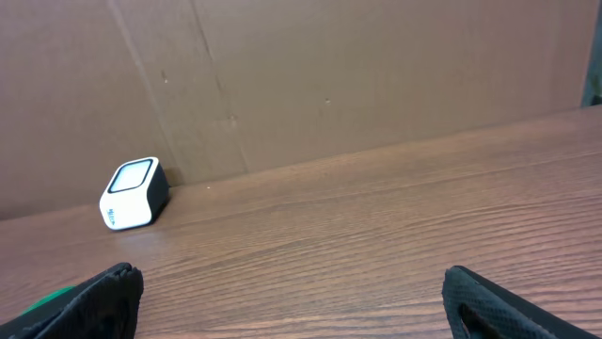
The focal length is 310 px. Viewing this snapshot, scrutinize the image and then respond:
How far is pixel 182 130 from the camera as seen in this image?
0.630 m

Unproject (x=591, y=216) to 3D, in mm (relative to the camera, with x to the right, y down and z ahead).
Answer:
(326, 53, 336)

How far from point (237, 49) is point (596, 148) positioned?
0.598m

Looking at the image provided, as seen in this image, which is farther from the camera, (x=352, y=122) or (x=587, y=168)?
(x=352, y=122)

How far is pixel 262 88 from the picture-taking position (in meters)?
0.587

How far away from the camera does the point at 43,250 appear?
556mm

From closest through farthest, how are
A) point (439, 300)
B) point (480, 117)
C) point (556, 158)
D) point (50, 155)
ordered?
point (439, 300) → point (556, 158) → point (480, 117) → point (50, 155)

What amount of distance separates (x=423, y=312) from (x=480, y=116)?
0.466 m

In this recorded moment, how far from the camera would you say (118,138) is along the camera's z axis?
2.109 feet

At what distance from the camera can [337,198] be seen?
490 mm

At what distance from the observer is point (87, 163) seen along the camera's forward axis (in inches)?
26.49

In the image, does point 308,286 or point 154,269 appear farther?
point 154,269

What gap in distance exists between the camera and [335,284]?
0.332 meters

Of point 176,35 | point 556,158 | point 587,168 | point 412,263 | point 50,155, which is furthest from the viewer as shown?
point 50,155

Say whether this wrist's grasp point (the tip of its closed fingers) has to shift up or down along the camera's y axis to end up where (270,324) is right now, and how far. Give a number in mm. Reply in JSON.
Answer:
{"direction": "down", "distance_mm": 122}

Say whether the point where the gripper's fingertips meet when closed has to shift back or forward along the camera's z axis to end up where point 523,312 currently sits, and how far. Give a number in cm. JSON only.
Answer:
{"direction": "back", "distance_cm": 2.9}

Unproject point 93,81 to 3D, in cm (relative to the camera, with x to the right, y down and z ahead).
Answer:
(-40.0, -17.0, 59.1)

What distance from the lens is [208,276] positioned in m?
0.390

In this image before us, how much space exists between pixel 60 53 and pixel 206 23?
0.949 feet

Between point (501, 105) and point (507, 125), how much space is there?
0.040 metres

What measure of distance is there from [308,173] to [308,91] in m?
0.158

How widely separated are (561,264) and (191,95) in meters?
0.603

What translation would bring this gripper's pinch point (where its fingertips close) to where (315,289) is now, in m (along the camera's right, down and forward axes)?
(0.019, 0.097, 0.237)

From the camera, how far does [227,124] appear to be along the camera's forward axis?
621 mm

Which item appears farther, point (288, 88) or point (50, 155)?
point (50, 155)

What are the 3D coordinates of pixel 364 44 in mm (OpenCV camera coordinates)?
(119, -222, 548)

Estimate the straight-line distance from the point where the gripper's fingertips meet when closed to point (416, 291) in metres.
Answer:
0.253
